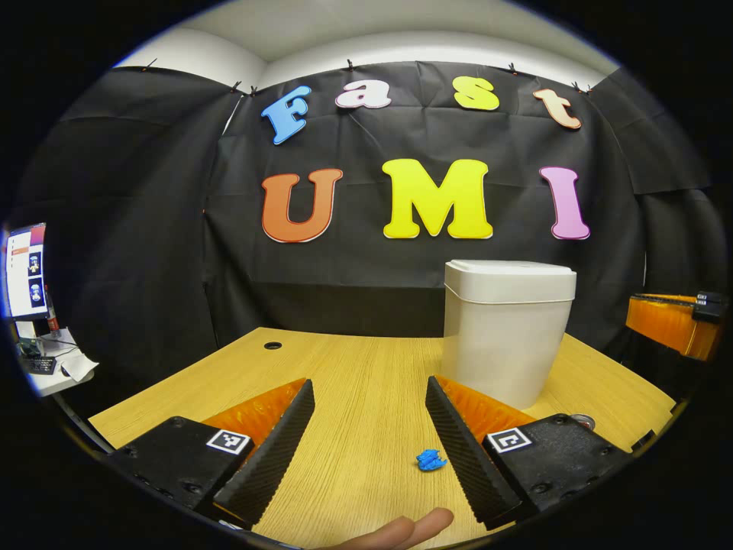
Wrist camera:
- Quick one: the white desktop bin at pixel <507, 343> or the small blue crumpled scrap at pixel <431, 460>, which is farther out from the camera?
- The white desktop bin is further away.
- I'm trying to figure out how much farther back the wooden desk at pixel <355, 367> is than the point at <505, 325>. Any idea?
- I'd say 23.4 cm.
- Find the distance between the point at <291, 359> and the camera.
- It's roughly 53.7 cm from the lens.
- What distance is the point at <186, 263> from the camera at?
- Maybe 69.5 cm.
